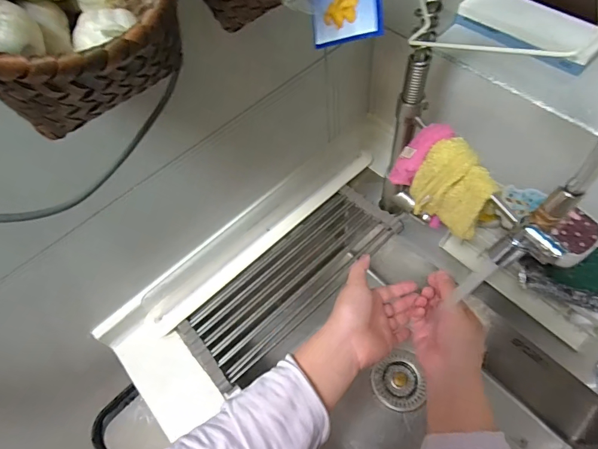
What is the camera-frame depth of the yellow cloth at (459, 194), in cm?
45.9
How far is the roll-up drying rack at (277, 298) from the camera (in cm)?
62.1
